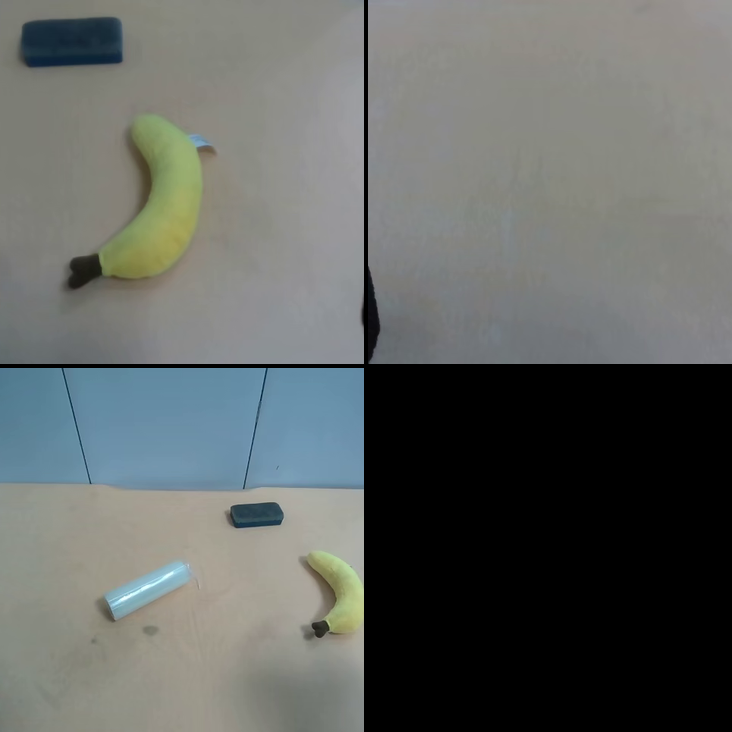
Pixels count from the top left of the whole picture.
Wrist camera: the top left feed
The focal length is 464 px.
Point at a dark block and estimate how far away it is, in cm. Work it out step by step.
Location: (72, 41)
Edges: (20, 44), (122, 39)
Apparent size = sqrt((122 - 20)^2 + (44 - 39)^2) = 102 px
Actual size ≈ 11.0 cm
Depth = focal length * actual size / apparent size = 464 * 11.0 / 102 = 50.0 cm
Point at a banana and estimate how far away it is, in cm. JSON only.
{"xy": [171, 213], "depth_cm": 37.4}
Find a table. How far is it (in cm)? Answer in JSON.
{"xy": [316, 114], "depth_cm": 50.2}
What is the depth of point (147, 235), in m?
0.364
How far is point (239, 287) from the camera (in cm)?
38.6
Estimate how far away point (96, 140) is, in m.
0.466
